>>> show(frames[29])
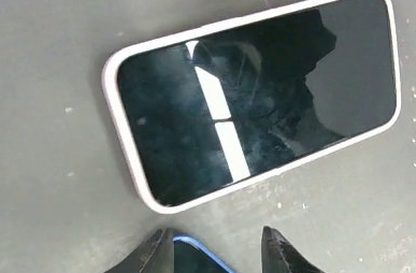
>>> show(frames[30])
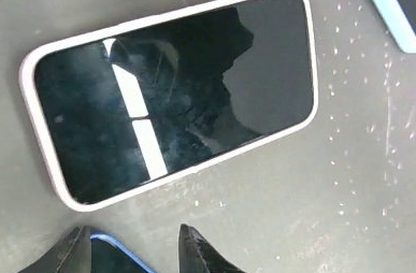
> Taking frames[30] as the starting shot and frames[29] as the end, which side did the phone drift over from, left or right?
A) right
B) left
B
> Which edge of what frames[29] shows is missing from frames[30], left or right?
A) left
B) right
A
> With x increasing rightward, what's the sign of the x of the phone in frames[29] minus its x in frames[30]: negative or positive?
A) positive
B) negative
A
